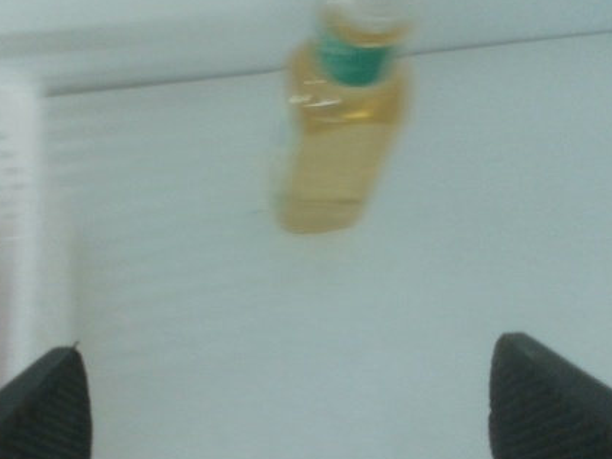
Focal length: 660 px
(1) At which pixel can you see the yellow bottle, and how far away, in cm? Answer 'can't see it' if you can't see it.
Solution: (335, 147), 34 cm
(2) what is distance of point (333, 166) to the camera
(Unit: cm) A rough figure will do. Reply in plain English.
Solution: About 36 cm.
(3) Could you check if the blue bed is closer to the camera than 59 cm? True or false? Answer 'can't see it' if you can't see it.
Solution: can't see it
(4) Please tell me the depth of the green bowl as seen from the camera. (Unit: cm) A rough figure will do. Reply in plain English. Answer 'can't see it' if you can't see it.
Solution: can't see it
